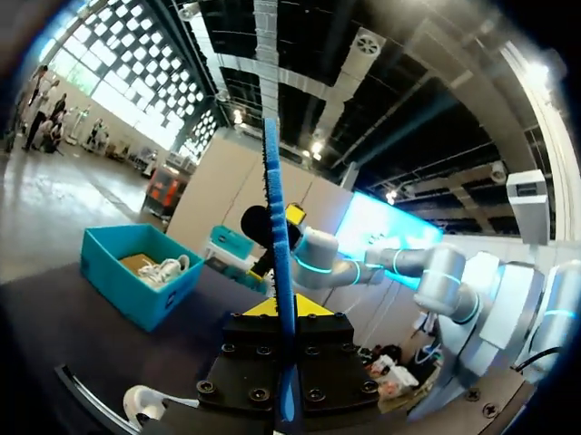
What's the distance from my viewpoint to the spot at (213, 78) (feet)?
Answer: 14.6 ft
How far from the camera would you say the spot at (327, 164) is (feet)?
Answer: 23.0 ft
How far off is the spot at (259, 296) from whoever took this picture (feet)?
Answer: 3.2 ft
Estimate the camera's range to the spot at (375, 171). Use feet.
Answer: 19.8 ft
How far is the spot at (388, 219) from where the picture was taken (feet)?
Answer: 5.6 ft
